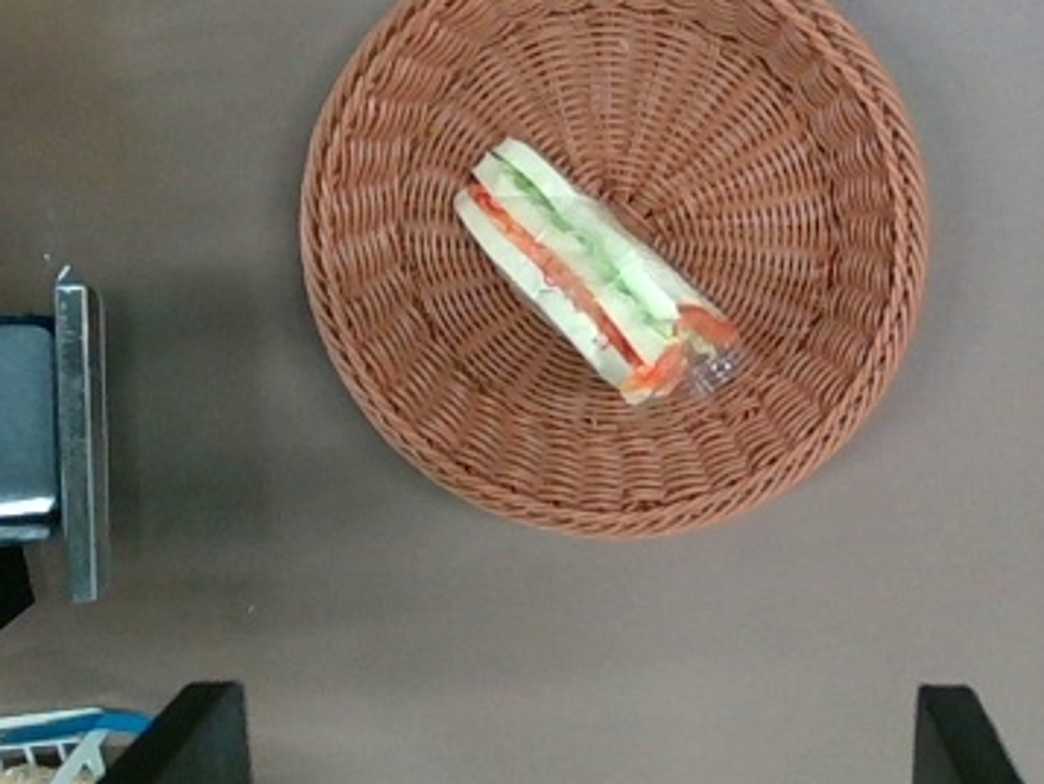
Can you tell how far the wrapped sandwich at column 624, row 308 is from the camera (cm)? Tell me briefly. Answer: Somewhere near 48.0 cm.
